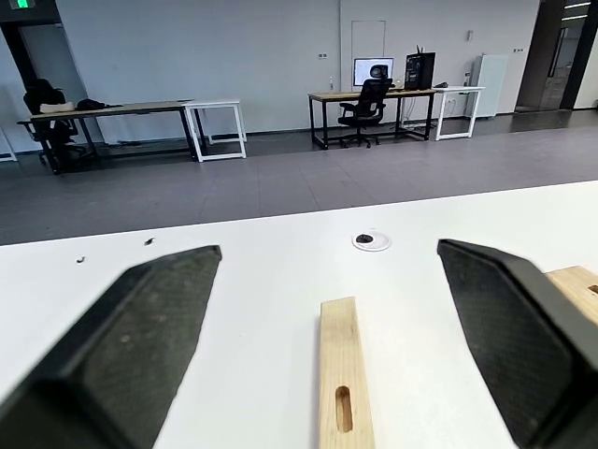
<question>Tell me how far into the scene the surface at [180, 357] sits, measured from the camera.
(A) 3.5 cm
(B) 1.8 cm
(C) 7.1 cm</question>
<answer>(C)</answer>
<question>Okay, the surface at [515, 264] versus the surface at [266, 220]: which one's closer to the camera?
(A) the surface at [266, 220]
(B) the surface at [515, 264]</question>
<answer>(B)</answer>
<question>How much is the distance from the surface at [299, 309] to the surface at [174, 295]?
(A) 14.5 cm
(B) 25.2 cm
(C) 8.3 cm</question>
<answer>(B)</answer>
